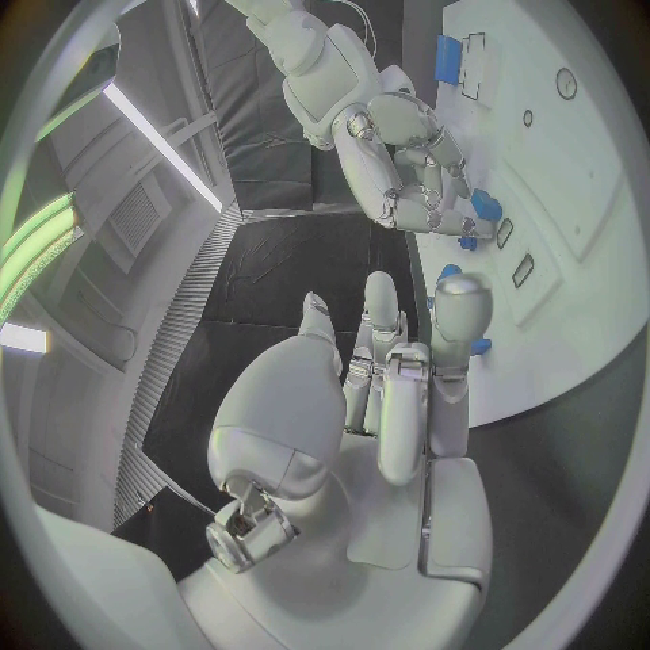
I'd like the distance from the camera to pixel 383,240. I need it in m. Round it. 1.02
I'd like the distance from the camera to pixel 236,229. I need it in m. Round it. 1.29
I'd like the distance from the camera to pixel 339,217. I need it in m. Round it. 1.16
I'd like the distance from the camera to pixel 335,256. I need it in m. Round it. 0.99
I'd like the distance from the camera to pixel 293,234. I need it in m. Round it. 1.13
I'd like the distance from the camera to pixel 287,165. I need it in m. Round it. 1.03
